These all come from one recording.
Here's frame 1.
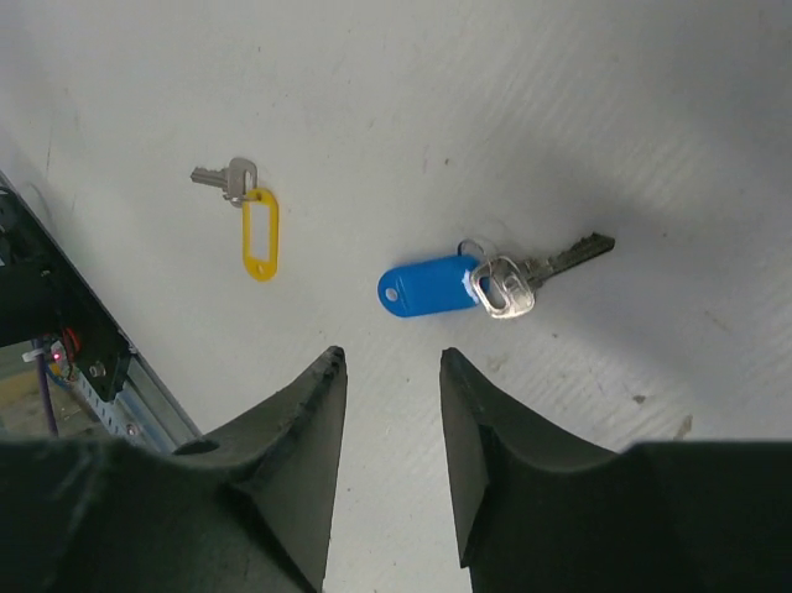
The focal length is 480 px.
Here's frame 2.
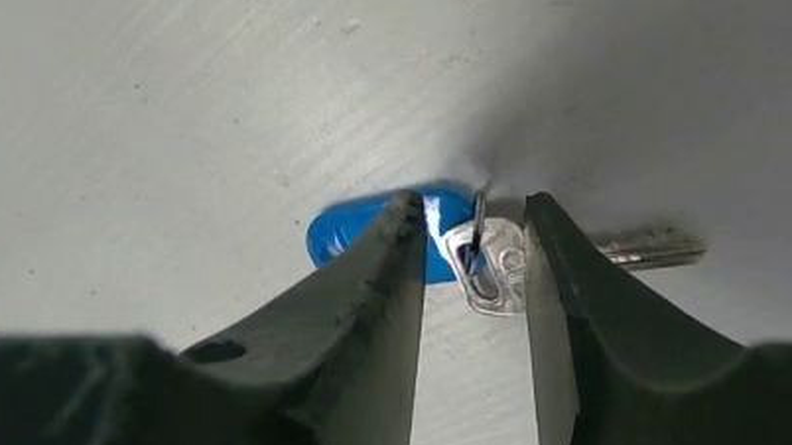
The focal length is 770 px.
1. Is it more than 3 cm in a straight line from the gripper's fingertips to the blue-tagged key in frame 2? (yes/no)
no
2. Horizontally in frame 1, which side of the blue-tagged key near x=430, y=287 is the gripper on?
left
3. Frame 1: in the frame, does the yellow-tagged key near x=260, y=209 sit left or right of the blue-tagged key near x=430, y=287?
left
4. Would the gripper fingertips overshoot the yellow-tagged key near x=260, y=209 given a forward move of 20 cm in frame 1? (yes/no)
yes
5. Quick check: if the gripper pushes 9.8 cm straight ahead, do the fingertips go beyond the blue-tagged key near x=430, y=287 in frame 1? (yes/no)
yes
